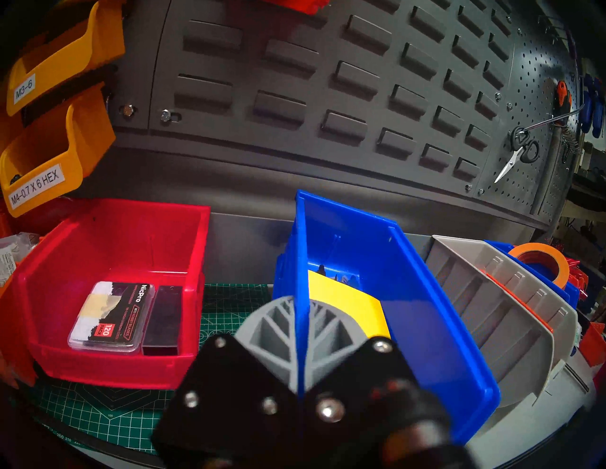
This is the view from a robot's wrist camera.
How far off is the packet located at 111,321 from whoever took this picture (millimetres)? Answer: 139 mm
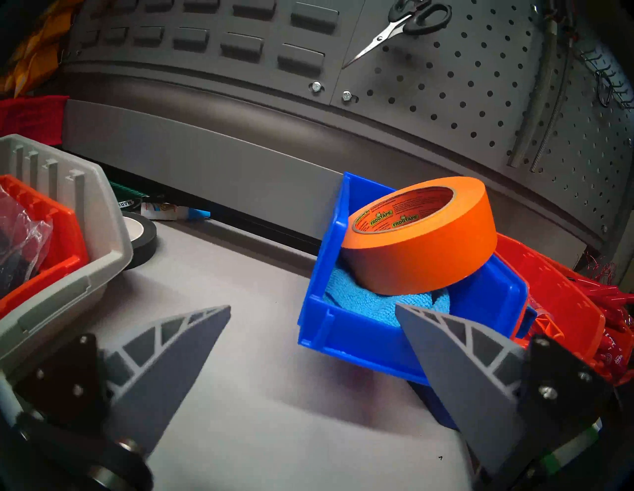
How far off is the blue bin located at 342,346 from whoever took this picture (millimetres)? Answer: 116 mm
